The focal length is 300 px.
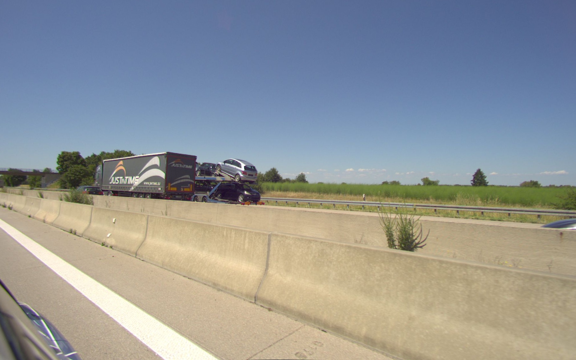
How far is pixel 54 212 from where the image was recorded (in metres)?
11.2

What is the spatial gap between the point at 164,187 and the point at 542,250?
73.9 ft

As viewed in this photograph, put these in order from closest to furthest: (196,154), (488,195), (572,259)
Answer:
(572,259)
(196,154)
(488,195)

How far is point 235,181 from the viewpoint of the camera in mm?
24054

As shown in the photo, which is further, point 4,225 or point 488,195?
point 488,195

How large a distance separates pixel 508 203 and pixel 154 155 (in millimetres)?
29751

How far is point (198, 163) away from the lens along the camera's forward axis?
22.2 m

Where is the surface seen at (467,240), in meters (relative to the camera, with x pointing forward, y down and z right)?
(4.24, 0.84, 2.61)

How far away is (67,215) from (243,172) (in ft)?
47.3

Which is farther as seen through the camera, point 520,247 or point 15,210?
point 15,210

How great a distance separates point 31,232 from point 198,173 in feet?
43.4

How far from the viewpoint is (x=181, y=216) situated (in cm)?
933

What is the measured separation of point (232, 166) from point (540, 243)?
22.3 metres

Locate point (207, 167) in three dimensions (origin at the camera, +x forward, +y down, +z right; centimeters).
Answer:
(2279, -86, -577)

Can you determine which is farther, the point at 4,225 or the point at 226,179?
the point at 226,179

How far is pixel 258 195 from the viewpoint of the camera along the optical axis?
2294 centimetres

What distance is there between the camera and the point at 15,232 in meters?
9.37

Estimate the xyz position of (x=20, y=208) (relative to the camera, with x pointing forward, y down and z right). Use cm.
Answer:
(1590, 150, -1396)

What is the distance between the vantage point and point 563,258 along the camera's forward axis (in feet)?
11.9

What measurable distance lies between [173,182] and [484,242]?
2059cm

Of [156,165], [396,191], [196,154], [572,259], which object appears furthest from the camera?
[396,191]

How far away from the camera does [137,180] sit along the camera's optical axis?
83.9 feet

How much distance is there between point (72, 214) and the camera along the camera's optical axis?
9.64 m
